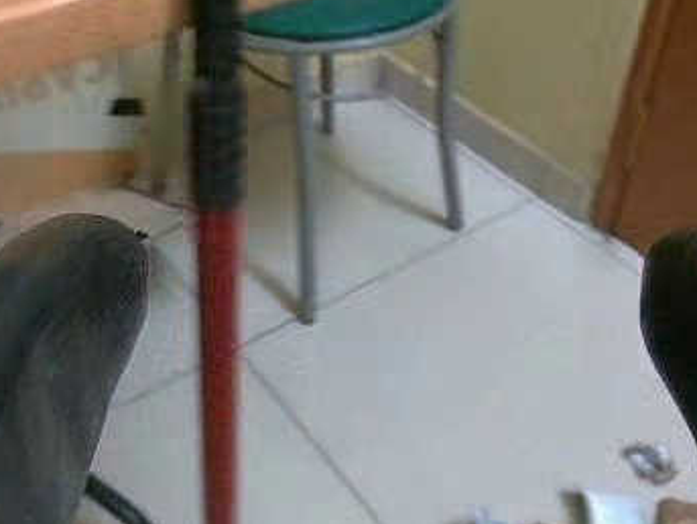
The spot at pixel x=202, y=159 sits 295mm from the camera.
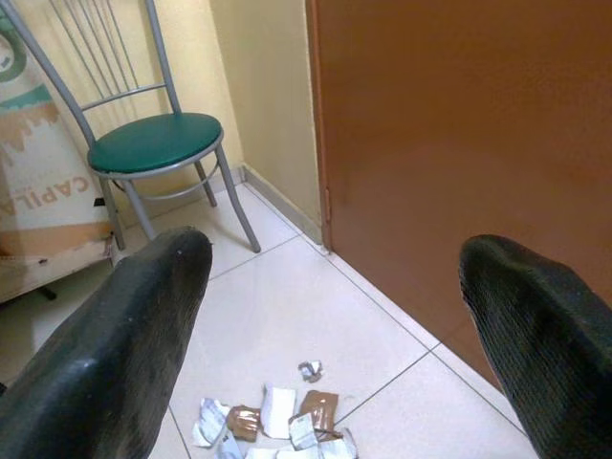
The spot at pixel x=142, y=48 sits 1157mm from the camera.
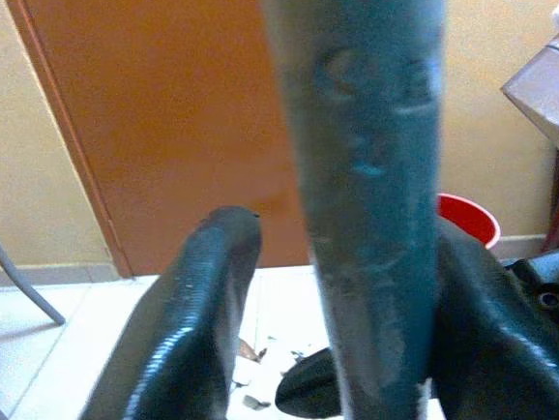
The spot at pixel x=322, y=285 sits 63mm from the camera.
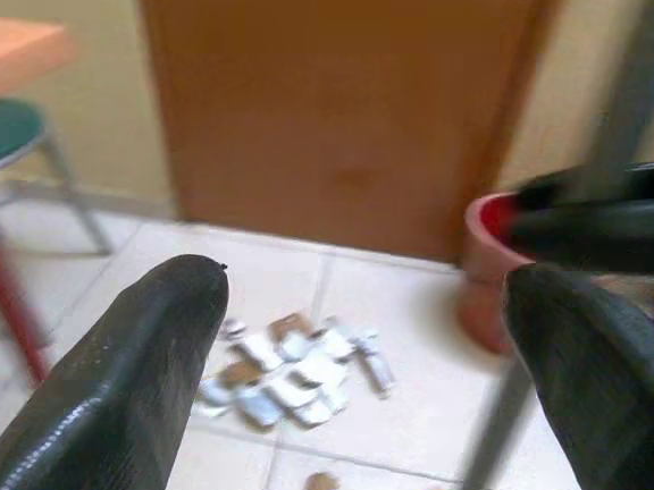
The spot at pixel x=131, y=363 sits 62mm from the camera.
